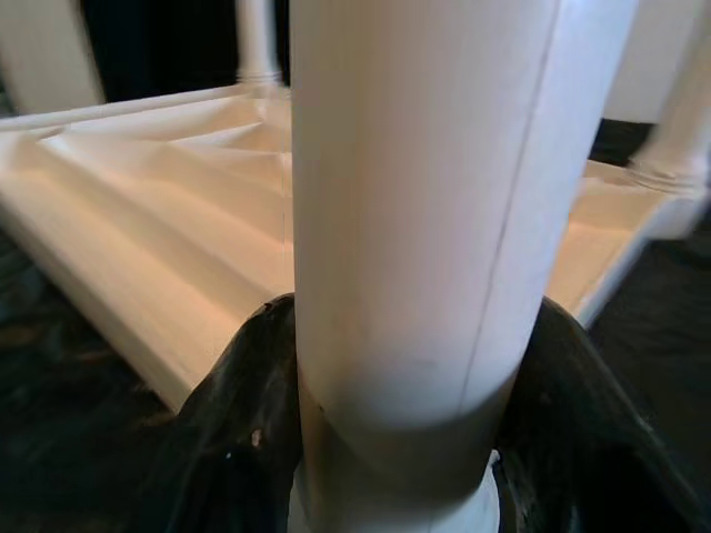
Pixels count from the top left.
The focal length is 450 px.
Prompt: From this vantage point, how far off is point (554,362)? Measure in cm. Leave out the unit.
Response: 6.1

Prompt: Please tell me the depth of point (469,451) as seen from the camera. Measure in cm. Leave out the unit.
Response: 6.7

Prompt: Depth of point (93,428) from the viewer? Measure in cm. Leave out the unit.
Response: 15.9

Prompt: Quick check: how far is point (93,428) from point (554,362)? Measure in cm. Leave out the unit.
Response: 16.2

